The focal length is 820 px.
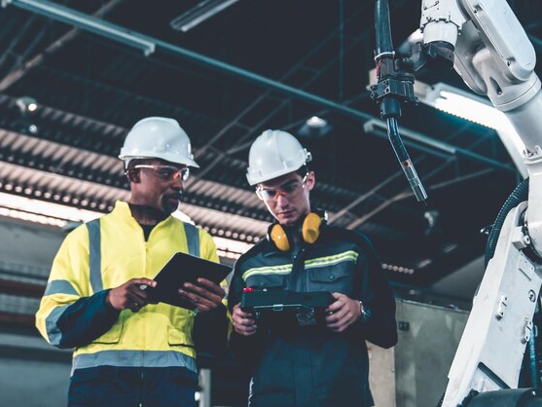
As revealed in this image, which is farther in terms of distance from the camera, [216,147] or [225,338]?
[216,147]

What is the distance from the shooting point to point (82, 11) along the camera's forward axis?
10.2 m

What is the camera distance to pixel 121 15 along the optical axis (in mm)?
10248

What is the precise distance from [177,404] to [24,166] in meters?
8.97

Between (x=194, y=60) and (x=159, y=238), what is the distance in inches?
267

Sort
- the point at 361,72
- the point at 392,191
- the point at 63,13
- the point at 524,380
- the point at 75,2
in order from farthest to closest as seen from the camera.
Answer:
the point at 392,191 > the point at 361,72 > the point at 75,2 > the point at 63,13 > the point at 524,380

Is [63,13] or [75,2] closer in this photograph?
[63,13]

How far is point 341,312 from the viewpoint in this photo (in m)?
3.41

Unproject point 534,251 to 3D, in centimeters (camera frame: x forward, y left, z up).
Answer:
(301, -97, -18)

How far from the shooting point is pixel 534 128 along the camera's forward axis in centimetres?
300

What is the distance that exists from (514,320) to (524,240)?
0.98 ft

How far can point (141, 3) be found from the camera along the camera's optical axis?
10.1 meters

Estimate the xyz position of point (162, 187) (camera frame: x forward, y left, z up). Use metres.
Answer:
(3.84, 0.50, 0.07)

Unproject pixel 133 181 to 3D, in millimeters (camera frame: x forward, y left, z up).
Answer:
(3908, 649, 104)

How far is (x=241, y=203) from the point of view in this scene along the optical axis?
14.0 m

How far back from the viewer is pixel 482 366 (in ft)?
9.17

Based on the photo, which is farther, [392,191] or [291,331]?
[392,191]

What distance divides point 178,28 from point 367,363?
645cm

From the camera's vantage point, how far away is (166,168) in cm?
388

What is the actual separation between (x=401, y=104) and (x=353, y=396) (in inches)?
52.8

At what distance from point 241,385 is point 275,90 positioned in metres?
6.14

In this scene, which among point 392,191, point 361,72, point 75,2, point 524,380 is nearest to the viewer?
point 524,380

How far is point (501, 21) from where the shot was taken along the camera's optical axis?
9.42 feet
